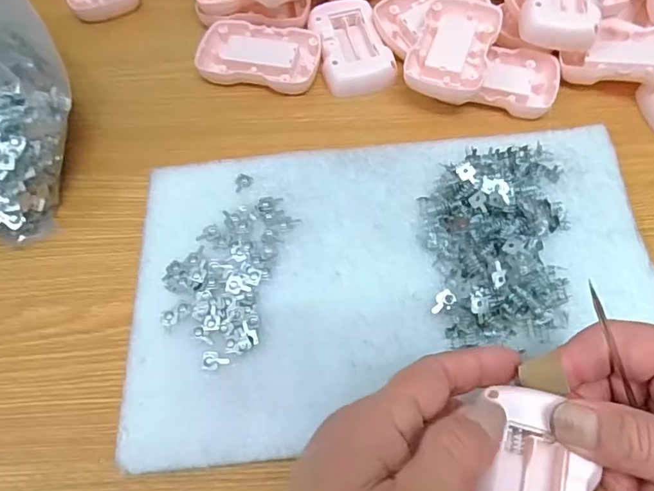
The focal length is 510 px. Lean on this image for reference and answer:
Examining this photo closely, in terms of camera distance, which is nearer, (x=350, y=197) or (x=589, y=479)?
(x=589, y=479)

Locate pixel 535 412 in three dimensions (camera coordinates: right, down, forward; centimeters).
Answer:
(8.7, 6.9, 21.0)

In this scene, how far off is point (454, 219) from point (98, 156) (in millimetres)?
246

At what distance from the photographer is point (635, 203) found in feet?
1.070

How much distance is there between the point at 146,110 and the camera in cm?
38.6

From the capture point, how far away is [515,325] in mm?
277

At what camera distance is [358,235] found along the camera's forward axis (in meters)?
0.317

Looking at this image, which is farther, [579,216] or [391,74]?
[391,74]

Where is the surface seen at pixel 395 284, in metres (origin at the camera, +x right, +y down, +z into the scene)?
(0.040, 0.023, 0.300)

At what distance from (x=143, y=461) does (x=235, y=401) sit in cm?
5.2

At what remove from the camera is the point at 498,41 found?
375mm

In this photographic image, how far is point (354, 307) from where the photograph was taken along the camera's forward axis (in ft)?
0.968

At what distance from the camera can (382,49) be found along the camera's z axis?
1.254 ft

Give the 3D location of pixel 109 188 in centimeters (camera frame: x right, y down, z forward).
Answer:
(-14.5, -3.8, 35.4)

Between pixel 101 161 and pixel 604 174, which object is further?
pixel 101 161

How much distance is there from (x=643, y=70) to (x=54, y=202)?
0.402 meters

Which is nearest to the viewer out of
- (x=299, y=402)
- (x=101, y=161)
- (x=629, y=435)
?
(x=629, y=435)

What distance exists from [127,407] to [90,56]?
281 millimetres

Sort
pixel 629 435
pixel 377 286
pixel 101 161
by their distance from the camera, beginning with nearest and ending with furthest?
1. pixel 629 435
2. pixel 377 286
3. pixel 101 161

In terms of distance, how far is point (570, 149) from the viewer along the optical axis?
1.104ft

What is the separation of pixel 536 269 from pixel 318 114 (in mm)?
187

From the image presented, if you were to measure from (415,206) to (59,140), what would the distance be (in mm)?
229

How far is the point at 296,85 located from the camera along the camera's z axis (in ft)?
1.250
